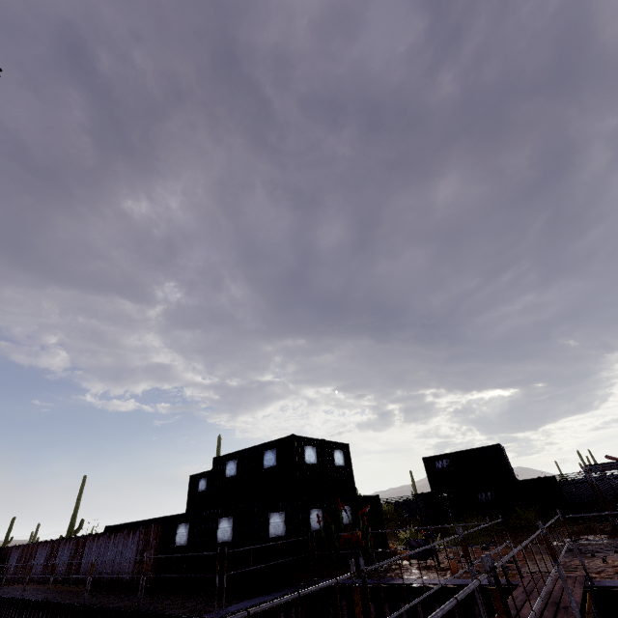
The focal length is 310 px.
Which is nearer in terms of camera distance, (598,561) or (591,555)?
(598,561)

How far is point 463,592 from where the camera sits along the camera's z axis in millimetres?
2285

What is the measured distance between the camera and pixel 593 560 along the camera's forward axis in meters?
8.92

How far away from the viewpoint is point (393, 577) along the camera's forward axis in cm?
1010

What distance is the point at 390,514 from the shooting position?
26.2 metres

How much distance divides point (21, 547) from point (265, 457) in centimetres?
2434

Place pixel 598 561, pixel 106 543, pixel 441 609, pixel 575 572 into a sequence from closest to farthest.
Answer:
pixel 441 609, pixel 575 572, pixel 598 561, pixel 106 543

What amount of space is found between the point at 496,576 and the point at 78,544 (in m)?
24.7

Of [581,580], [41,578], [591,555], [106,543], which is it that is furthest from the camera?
[41,578]

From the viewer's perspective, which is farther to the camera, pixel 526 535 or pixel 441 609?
pixel 526 535

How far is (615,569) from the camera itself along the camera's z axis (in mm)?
7812

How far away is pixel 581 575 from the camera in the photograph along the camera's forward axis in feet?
25.5

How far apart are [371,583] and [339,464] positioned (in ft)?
22.5

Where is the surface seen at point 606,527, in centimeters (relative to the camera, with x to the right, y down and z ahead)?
(1633, 1199, 1694)

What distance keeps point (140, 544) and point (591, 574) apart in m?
17.2

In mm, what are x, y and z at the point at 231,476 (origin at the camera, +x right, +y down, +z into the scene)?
(-4045, 8717, 16078)

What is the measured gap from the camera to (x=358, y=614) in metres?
3.32

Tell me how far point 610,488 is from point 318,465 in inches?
853

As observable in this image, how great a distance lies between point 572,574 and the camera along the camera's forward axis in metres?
8.03

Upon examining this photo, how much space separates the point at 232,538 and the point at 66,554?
15539mm

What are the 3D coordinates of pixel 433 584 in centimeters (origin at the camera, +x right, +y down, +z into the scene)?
(351, 781, 875)

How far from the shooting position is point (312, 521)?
13.4 m

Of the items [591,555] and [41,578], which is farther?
[41,578]
